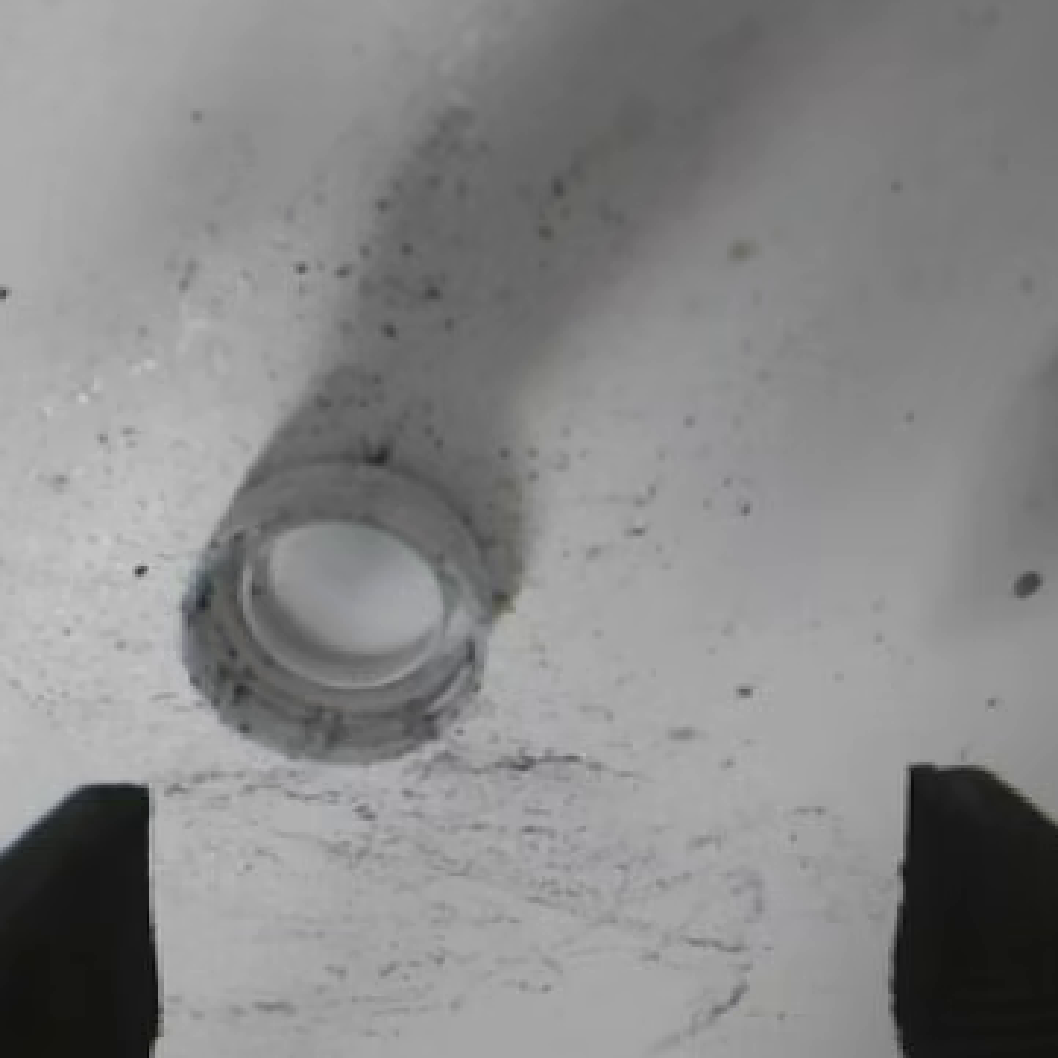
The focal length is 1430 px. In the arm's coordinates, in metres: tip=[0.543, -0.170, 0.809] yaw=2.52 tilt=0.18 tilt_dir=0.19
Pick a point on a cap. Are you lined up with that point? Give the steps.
Cap: at (341, 613)
Spot straight below the gripper: (565, 665)
Offset right in the picture ≈ -0.023 m
Offset up in the picture ≈ 0.005 m
Picture right, in the arm's axes = (cos(yaw), sin(yaw)) = (cos(2.52), sin(2.52)) = (-0.813, 0.582)
Picture up, in the arm's axes = (-sin(yaw), cos(yaw)) = (-0.582, -0.813)
Move = offset right × picture right + offset up × picture up = -0.023 × (-0.813, 0.582) + 0.005 × (-0.582, -0.813) = (0.016, -0.017) m
Target = tip + move = (0.543, -0.170) + (0.016, -0.017) = (0.559, -0.187) m
Length of the move = √(0.016² + (-0.017)²) = 0.023 m
Lined up (within 0.02 m)? 0.023 ≥ 0.02, so no
